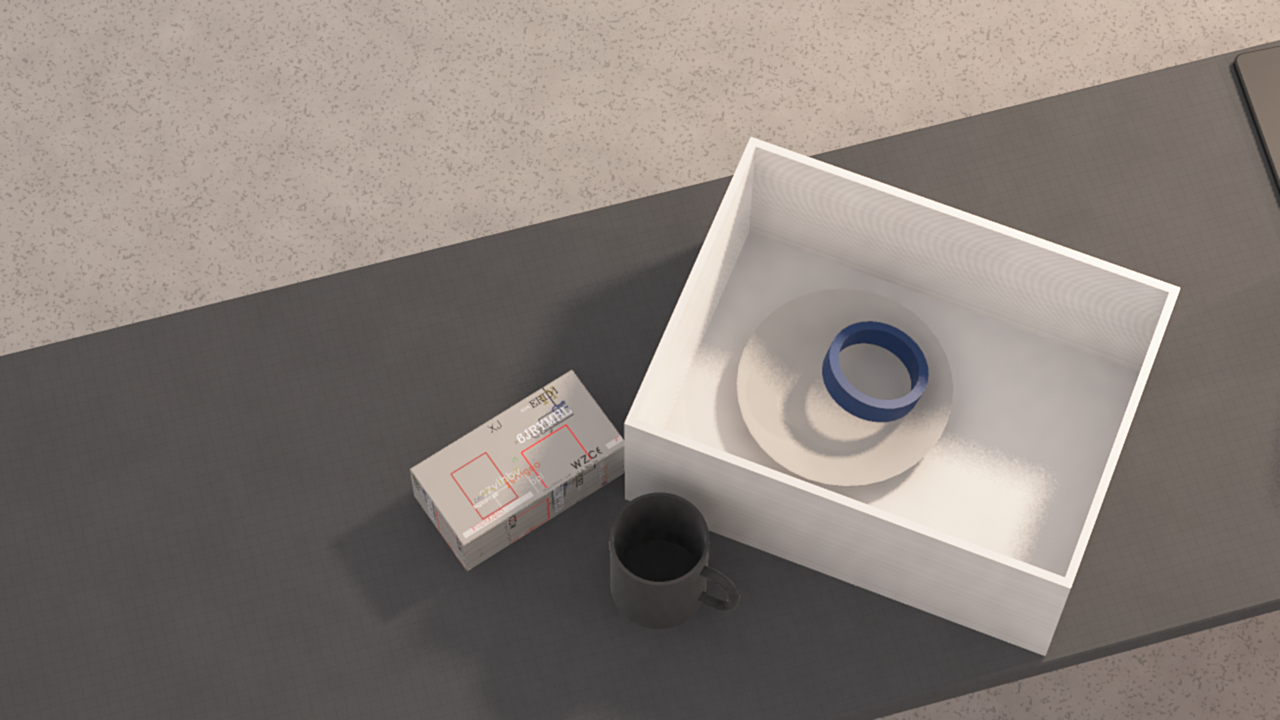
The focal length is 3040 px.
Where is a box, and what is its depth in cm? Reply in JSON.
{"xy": [519, 470], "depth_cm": 268.1}
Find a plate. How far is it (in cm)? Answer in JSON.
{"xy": [806, 407], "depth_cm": 277.0}
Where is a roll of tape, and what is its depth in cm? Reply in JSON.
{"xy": [890, 343], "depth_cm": 277.5}
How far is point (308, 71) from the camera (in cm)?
370.2
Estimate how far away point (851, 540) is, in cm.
261.7
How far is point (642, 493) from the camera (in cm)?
271.1
